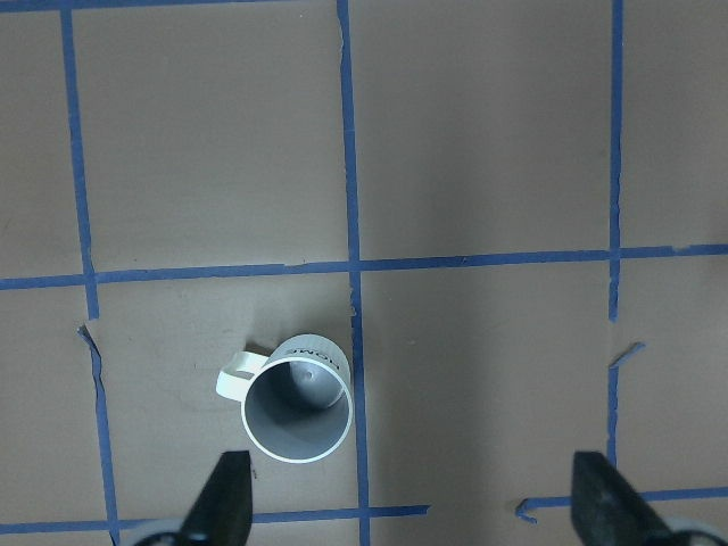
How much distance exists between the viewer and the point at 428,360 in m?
0.49

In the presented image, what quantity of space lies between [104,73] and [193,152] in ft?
0.34

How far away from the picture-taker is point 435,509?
1.667ft

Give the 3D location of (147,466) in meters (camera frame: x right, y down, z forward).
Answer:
(-0.210, 0.185, 0.498)

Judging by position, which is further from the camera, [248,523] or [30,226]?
[30,226]

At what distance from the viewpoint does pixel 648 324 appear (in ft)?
1.61

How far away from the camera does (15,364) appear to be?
485mm

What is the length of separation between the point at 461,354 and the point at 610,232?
6.95 inches

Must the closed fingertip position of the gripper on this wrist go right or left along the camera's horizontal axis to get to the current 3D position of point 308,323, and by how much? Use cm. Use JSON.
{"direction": "left", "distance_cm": 6.8}

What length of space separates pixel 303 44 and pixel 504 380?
0.35 metres

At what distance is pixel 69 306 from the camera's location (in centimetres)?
48.0

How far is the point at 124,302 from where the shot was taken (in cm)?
48.1

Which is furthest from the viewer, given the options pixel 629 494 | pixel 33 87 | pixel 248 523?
pixel 33 87

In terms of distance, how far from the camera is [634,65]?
0.47m

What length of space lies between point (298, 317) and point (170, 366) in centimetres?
12.8

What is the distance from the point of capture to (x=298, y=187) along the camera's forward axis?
473 mm

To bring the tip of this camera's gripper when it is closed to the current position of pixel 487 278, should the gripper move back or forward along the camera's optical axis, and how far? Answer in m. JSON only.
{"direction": "forward", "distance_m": 0.325}

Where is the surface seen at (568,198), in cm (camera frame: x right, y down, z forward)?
(18.1, -6.7, 47.9)

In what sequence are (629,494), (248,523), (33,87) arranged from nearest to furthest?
1. (629,494)
2. (248,523)
3. (33,87)

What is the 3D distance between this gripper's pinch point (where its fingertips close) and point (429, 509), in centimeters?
39.0

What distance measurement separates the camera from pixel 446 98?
0.47 m

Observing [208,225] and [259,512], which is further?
[259,512]

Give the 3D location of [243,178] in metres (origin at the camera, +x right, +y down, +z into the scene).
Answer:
(-0.112, -0.084, 0.471)

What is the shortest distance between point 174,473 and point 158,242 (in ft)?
0.72

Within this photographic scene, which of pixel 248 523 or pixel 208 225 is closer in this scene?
pixel 248 523

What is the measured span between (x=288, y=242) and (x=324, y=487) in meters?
0.24

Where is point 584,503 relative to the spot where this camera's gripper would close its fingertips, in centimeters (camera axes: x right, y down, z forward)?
(4.4, 0.2, -2.3)
